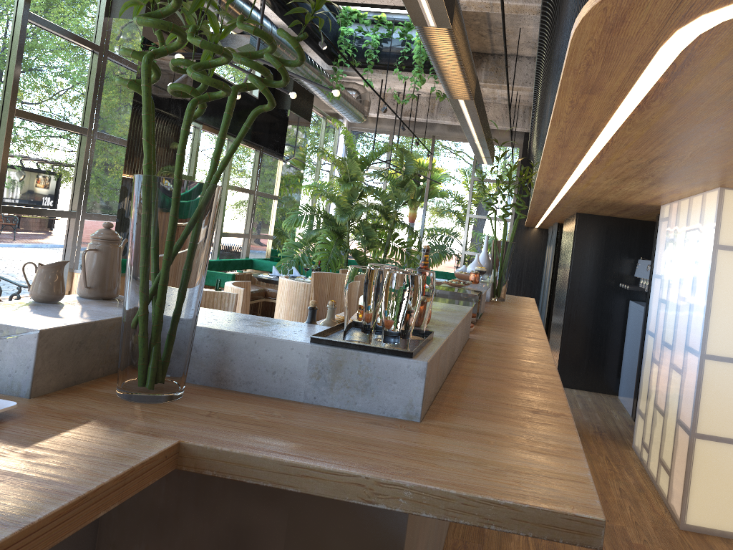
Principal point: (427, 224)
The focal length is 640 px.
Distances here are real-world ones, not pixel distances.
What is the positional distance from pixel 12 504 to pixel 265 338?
30.0 inches

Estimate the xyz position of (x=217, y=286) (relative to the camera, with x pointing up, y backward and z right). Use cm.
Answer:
(-70, -707, -233)

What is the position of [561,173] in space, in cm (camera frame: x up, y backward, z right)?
(32, -407, 86)

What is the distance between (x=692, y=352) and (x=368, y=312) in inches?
115

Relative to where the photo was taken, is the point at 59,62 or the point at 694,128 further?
the point at 59,62

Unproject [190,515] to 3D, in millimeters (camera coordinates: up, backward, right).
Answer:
(-762, -1661, -618)

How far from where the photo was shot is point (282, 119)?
10.2m

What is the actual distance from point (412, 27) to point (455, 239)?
5.52 metres

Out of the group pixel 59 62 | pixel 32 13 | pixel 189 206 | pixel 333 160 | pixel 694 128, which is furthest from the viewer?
pixel 333 160

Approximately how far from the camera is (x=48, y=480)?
101 centimetres

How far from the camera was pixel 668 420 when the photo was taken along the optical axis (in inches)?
168

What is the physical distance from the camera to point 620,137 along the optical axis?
2.65 metres

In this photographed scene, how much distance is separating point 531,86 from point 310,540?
8731mm

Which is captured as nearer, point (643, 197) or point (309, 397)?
point (309, 397)

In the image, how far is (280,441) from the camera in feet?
4.33

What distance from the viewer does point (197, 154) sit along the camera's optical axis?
826cm

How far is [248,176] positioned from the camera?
392 inches

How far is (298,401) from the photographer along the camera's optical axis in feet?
5.35

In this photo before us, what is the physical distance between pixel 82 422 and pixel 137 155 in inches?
222

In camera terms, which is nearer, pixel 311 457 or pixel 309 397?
pixel 311 457

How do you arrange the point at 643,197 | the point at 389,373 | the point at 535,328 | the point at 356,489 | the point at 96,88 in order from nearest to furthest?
the point at 356,489
the point at 389,373
the point at 535,328
the point at 643,197
the point at 96,88

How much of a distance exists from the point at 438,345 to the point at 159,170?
5.79 meters

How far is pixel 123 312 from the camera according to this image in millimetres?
1474
